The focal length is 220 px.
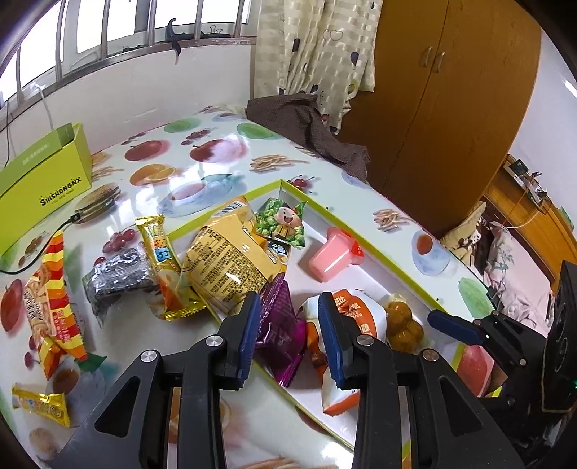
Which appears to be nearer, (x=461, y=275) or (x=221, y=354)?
(x=221, y=354)

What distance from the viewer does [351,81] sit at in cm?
68.4

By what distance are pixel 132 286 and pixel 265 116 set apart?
0.626 metres

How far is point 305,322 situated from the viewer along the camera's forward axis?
14.3cm

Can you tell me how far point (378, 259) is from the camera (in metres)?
0.205

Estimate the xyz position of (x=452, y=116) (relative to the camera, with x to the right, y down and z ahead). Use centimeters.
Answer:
(59.7, -45.6, 53.5)

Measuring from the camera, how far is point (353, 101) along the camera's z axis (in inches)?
31.74

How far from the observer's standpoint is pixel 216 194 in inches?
10.69

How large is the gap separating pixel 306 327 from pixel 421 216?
925 millimetres

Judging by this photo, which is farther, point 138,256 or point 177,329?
point 138,256

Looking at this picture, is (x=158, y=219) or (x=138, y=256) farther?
(x=158, y=219)

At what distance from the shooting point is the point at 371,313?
13.2 cm

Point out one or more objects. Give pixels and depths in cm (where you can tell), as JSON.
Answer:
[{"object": "orange-and-white bag", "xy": [350, 314]}, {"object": "purple packet", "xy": [280, 325], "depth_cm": 13.2}, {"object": "striped red-yellow packet", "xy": [54, 299]}, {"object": "small gold packet", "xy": [42, 404]}, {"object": "lime box", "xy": [43, 180]}, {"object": "pink jelly cup", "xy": [330, 262], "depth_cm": 19.3}]

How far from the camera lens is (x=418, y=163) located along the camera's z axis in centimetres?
74.2

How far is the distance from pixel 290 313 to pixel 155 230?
15.8 cm

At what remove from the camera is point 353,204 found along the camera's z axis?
289mm

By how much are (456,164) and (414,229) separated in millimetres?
636

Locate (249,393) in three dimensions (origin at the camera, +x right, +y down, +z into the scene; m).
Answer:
(-0.028, 0.114, 0.138)
